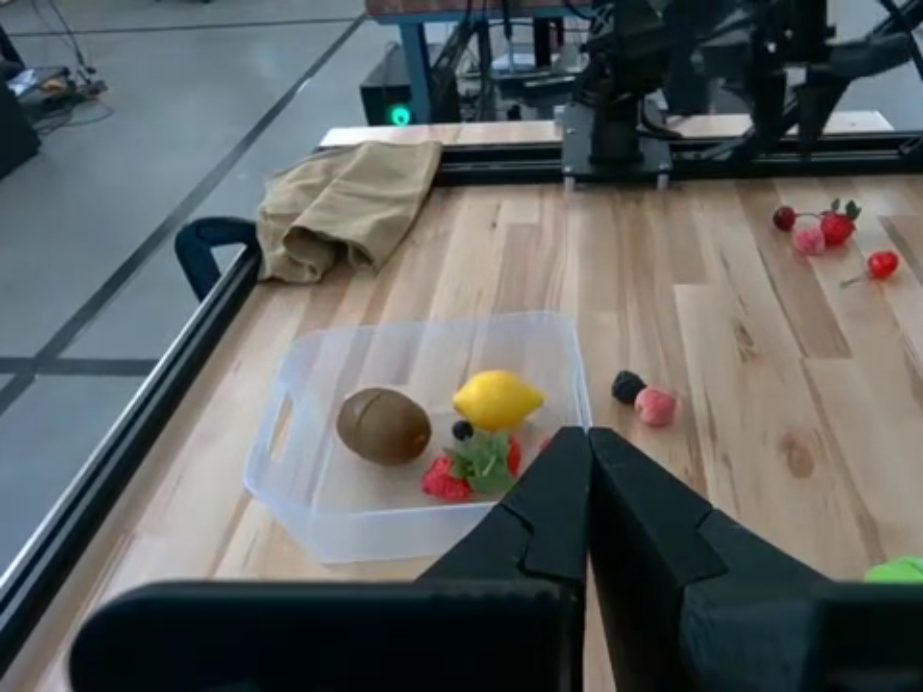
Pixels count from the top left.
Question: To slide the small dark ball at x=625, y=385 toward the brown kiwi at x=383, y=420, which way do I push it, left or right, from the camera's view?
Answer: Left.

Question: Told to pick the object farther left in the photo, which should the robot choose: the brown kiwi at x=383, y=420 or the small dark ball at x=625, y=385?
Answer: The brown kiwi.

